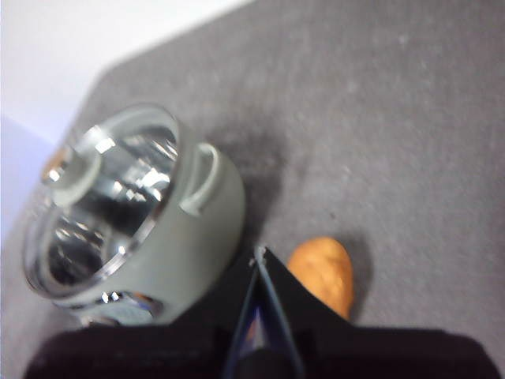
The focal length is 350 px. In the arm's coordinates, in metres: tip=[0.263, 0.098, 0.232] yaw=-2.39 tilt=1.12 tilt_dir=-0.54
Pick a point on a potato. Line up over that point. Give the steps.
Potato: pixel (323, 272)
Where the gripper would land: (394, 375)
Gap right in the image ≈ -0.031 m
Gap up in the image ≈ 0.071 m
Image right, in the arm's axes = (cos(yaw), sin(yaw)) = (cos(-2.39), sin(-2.39)) = (-0.731, -0.683)
Image up, in the arm's axes = (-sin(yaw), cos(yaw)) = (0.683, -0.731)
Move = gap right * image right + gap up * image up = -0.031 * (-0.731, -0.683) + 0.071 * (0.683, -0.731) = (0.071, -0.031) m
Goal = tip + move = (0.263, 0.098) + (0.071, -0.031) = (0.334, 0.067) m
Distance to move = sqrt(0.071^2 + (-0.031)^2) = 0.077 m
Already lined up (within 0.02 m)? 0.077 >= 0.02, so no
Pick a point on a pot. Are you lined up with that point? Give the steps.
Pot: pixel (151, 229)
Where the gripper would land: (394, 375)
Gap right in the image ≈ -0.159 m
Gap up in the image ≈ 0.108 m
Image right, in the arm's axes = (cos(yaw), sin(yaw)) = (cos(-2.39), sin(-2.39)) = (-0.731, -0.683)
Image up, in the arm's axes = (-sin(yaw), cos(yaw)) = (0.683, -0.731)
Move = gap right * image right + gap up * image up = -0.159 * (-0.731, -0.683) + 0.108 * (0.683, -0.731) = (0.190, 0.030) m
Goal = tip + move = (0.263, 0.098) + (0.190, 0.030) = (0.453, 0.128) m
Distance to move = sqrt(0.190^2 + 0.030^2) = 0.192 m
Lined up (within 0.02 m)? 0.192 >= 0.02, so no
